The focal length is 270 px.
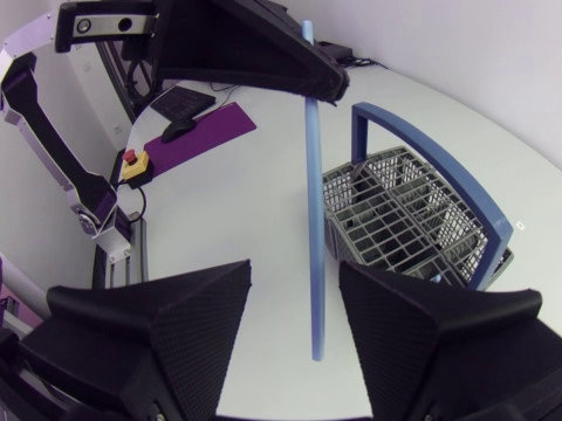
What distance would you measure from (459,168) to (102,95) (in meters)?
2.957

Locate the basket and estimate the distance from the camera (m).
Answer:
(403,216), 0.262 m

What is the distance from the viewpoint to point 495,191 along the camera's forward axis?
376mm

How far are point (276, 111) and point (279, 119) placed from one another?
0.179 ft

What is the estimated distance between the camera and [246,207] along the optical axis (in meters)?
0.495

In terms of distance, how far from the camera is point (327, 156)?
0.544m

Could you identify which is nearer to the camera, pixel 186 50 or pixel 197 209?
pixel 186 50

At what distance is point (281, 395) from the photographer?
0.874ft

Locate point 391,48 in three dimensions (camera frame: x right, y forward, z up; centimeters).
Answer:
(38.1, 74.7, 56.6)

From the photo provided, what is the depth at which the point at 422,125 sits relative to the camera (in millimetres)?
548

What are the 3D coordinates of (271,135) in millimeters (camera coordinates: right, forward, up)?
(-26, 648, 188)

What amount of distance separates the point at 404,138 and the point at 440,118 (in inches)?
19.43

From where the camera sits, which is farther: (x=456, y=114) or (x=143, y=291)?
(x=456, y=114)

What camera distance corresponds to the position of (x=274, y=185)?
0.519 m

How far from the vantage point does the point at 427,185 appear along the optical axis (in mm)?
277

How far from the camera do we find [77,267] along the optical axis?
1338 mm

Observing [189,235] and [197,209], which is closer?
[189,235]

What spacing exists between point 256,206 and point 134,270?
0.255 m
